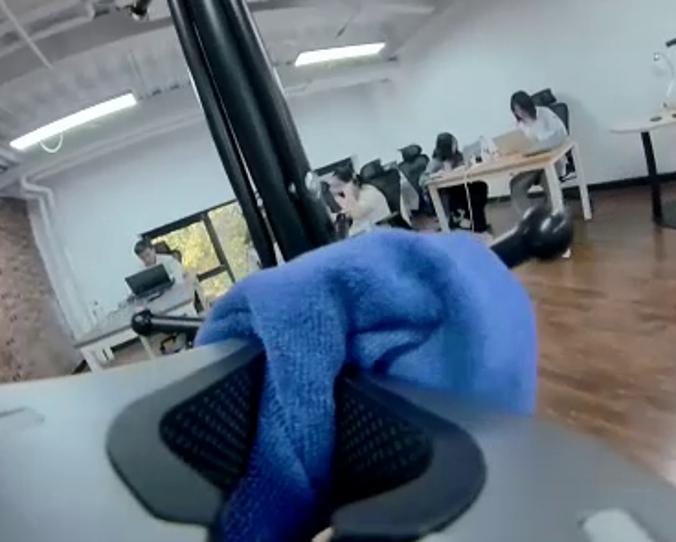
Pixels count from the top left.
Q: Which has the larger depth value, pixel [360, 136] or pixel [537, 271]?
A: Pixel [360, 136]
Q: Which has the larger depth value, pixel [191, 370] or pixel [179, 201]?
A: Pixel [179, 201]
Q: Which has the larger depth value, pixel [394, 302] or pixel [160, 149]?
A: Pixel [160, 149]
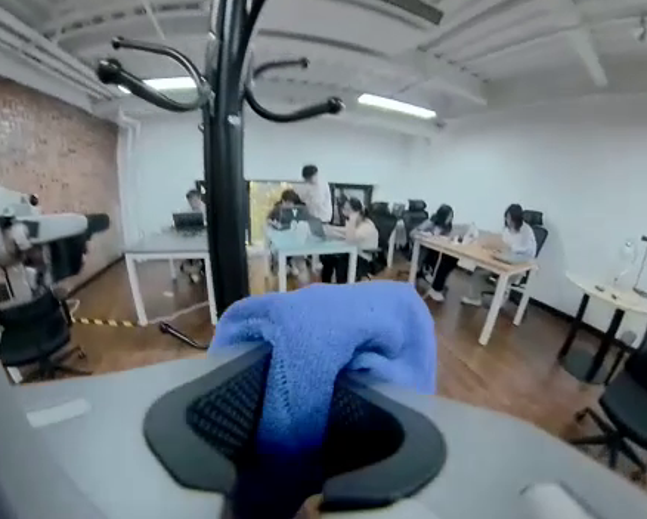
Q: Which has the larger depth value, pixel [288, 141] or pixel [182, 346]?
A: Pixel [288, 141]
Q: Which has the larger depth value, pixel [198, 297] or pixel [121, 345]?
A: Pixel [198, 297]
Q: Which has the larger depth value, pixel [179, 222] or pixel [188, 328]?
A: Pixel [179, 222]
